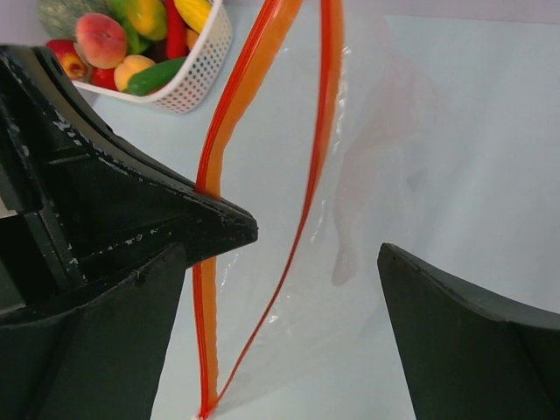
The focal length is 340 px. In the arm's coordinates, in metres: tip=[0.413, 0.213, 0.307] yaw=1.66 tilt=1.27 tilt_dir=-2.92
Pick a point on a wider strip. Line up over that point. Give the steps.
Wider strip: pixel (214, 149)
Going straight down, the gripper lands at: (380, 306)
Offset right in the picture ≈ -0.027 m
Offset up in the picture ≈ 0.048 m
Picture right, in the arm's axes = (cos(yaw), sin(yaw)) = (cos(1.66), sin(1.66)) = (-0.089, 0.996)
Picture up, in the arm's axes = (-sin(yaw), cos(yaw)) = (-0.996, -0.089)
Move = offset right · picture right + offset up · picture up = -0.027 · (-0.089, 0.996) + 0.048 · (-0.996, -0.089) = (-0.045, -0.031) m
Target = tip + move = (0.413, 0.213) + (-0.045, -0.031) = (0.368, 0.182) m
Length of the move = √((-0.045)² + (-0.031)²) = 0.055 m
Lined up before moving (within 0.02 m)? 0.055 ≥ 0.02, so no
